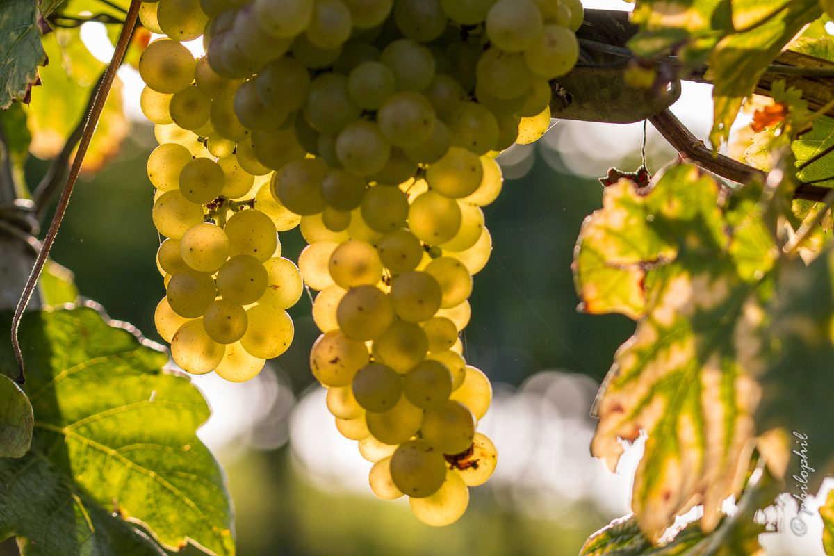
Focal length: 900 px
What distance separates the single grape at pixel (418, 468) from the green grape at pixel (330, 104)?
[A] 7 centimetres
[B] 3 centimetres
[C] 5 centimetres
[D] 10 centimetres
[D]
